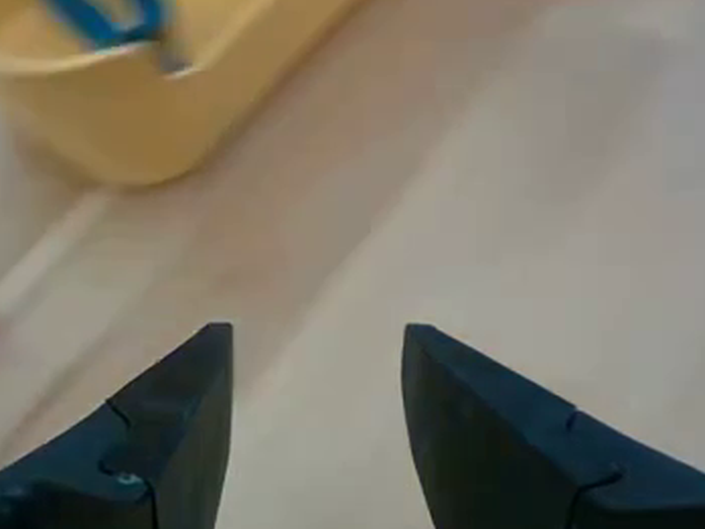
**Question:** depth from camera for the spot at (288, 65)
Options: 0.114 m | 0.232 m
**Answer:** 0.232 m

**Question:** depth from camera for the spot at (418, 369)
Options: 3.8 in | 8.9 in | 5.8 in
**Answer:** 3.8 in

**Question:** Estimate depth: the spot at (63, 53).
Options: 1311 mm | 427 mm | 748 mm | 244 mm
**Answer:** 244 mm

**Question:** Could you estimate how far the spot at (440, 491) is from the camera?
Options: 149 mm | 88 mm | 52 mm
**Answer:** 88 mm

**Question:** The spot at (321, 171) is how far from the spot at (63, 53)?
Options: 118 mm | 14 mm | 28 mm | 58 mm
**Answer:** 118 mm

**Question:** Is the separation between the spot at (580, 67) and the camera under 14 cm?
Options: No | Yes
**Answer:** No

